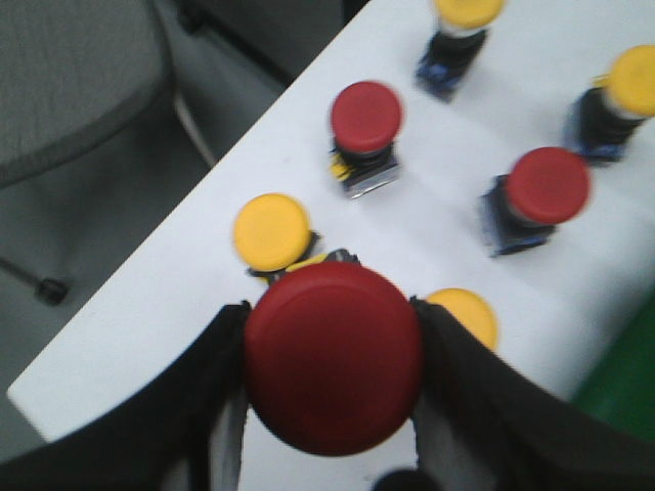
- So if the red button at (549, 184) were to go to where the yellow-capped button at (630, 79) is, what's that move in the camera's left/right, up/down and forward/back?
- Right by 44 millimeters; up by 52 millimeters; forward by 11 millimeters.
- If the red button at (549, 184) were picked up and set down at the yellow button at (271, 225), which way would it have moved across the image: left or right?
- Left.
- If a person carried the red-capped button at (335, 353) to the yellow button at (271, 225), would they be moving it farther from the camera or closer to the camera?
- Farther.
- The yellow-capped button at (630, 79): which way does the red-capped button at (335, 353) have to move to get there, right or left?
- Right.
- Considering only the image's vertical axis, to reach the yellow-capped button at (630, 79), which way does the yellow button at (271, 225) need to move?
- Up.
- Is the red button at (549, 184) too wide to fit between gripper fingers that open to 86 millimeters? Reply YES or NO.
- NO.
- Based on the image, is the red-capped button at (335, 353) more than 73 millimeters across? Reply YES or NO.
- NO.
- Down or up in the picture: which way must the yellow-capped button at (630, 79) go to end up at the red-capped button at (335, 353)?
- Down.
